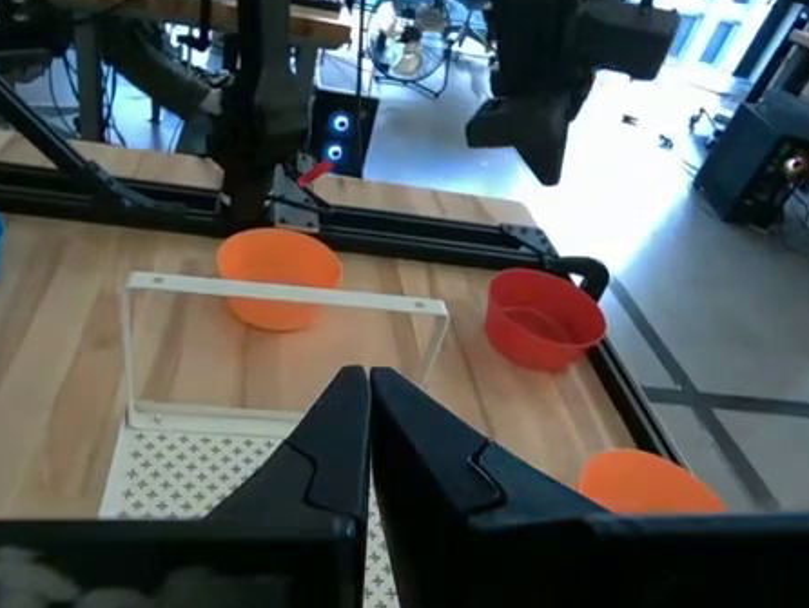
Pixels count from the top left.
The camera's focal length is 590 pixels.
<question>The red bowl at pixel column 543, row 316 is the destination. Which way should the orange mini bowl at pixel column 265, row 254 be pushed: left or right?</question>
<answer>right</answer>
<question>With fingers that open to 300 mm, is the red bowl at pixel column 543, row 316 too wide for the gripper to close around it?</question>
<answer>no</answer>
